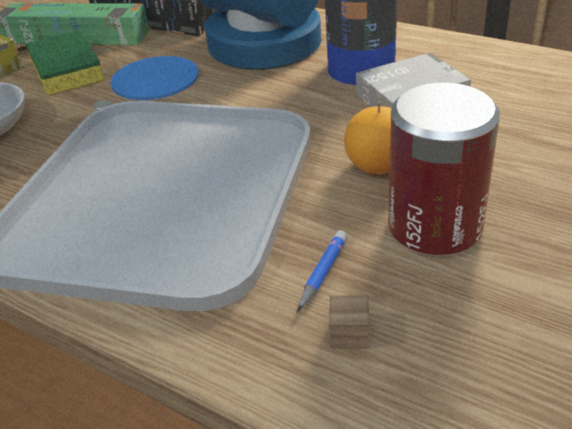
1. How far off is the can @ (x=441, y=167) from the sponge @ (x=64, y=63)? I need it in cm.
roughly 48.8 cm
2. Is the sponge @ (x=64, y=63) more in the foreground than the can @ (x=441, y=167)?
no
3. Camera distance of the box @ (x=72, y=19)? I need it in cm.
roughly 81.9 cm
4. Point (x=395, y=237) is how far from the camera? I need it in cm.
roughly 49.7 cm
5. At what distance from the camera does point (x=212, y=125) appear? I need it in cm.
roughly 65.4 cm
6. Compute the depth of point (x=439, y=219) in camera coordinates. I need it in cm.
roughly 45.9 cm
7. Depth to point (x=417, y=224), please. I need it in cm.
roughly 46.9 cm
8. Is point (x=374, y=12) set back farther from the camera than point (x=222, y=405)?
yes
